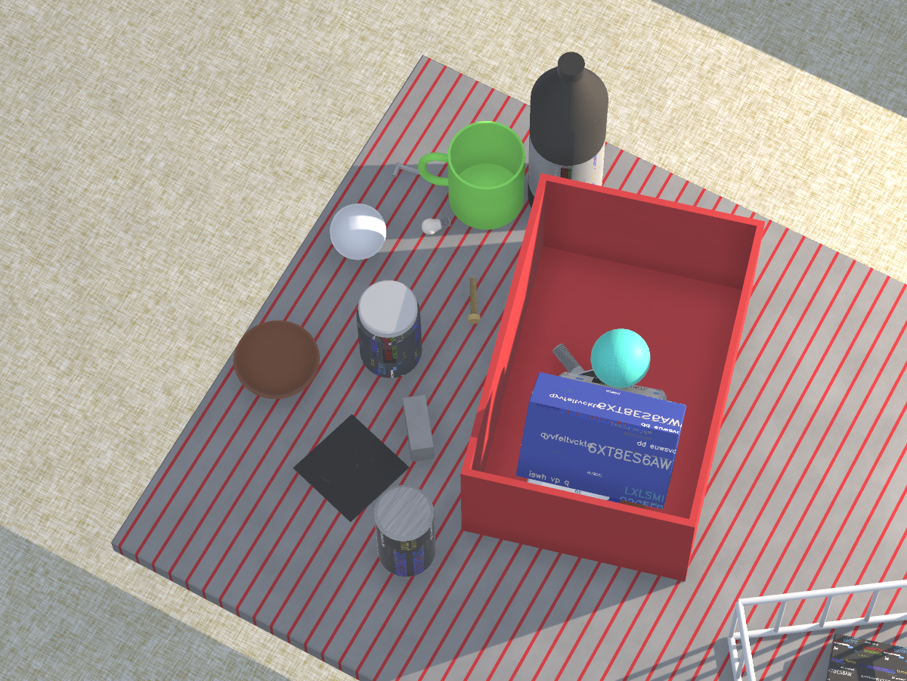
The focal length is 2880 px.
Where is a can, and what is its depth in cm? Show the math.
Position in the image: (405, 530)
Endpoints: (375, 532), (433, 529)
Size in the image = √((433 − 375)² + (532 − 529)²) = 58 px
Physical size ≈ 6.4 cm
Distance = focal length × physical size ÷ size in the image = 2880 × 6.4 ÷ 58 = 317.8 cm
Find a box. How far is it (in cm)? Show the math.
Position in the image: (600, 440)
Endpoints: (525, 423), (675, 457)
Size in the image = √((675 − 525)² + (457 − 423)²) = 154 px
Physical size ≈ 16.7 cm
Distance = focal length × physical size ÷ size in the image = 2880 × 16.7 ÷ 154 = 312.3 cm
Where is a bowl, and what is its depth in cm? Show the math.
Position in the image: (277, 359)
Endpoints: (233, 359), (319, 359)
Size in the image = 319 − 233 = 86 px
Physical size ≈ 9.9 cm
Distance = focal length × physical size ÷ size in the image = 2880 × 9.9 ÷ 86 = 331.5 cm
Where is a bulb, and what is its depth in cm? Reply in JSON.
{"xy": [434, 225], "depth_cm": 342.9}
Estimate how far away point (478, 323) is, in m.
3.394
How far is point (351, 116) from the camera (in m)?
4.250
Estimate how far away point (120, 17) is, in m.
4.326
